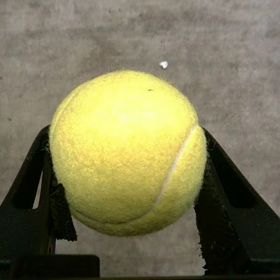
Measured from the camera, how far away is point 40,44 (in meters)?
0.599

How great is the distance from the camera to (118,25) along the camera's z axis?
636mm

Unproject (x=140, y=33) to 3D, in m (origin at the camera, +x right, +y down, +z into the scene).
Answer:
(-0.001, -0.259, 0.642)

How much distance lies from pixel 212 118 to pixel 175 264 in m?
0.331

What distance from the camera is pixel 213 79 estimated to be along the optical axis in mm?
650

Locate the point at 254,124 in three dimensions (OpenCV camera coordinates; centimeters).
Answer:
(25.6, -3.6, 64.8)

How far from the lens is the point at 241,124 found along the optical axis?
64.3cm

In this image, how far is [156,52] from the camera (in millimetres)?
639

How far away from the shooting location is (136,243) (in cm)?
56.6

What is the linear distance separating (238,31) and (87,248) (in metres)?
0.623

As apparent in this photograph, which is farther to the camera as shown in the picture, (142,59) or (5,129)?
(142,59)

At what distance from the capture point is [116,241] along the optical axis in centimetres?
56.1

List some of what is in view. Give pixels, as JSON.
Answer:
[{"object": "fuzzy yellow-green tennis ball", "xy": [126, 154]}]

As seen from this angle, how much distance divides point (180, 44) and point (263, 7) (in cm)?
23.7

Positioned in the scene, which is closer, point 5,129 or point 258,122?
point 5,129

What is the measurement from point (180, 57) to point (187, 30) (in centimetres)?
7.2

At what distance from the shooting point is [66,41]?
2.004ft
